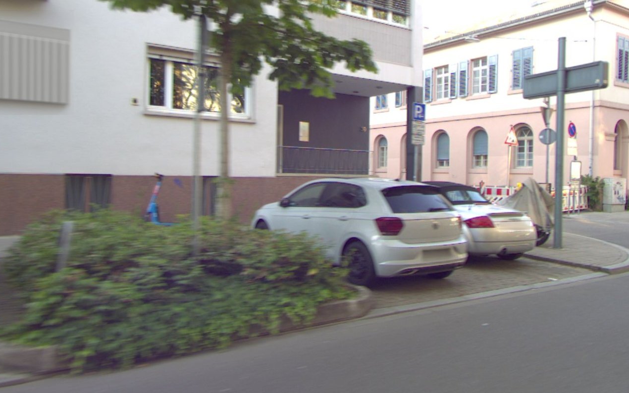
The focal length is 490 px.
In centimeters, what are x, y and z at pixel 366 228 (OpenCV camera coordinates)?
(67, 40, 651)

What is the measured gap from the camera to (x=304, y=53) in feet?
21.2

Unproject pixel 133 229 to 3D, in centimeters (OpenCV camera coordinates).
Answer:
(-207, 36, 542)

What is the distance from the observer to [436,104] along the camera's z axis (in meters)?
29.1

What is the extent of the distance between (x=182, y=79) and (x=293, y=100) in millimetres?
3827

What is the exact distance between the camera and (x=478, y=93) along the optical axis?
26.8m

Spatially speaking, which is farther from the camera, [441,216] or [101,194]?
[101,194]

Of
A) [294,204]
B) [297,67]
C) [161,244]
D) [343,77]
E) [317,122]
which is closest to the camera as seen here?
[161,244]

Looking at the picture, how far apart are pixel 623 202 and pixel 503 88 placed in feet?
24.0

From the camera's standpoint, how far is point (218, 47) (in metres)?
5.82

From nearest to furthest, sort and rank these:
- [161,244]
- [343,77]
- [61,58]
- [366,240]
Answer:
[161,244], [366,240], [61,58], [343,77]

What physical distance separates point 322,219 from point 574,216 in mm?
14783

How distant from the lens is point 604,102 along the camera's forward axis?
22673 mm

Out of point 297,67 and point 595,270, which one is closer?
point 297,67

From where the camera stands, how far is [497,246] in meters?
8.39

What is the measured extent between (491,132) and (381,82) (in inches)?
501

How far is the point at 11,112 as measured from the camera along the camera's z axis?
29.3 feet

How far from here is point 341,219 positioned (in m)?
6.87

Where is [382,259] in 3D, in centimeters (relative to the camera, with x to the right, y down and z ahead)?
(85, 76, 637)

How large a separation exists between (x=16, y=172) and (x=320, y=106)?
9850 millimetres

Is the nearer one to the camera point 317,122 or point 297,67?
point 297,67

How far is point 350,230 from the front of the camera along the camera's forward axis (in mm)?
6735

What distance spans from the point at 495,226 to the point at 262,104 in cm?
641
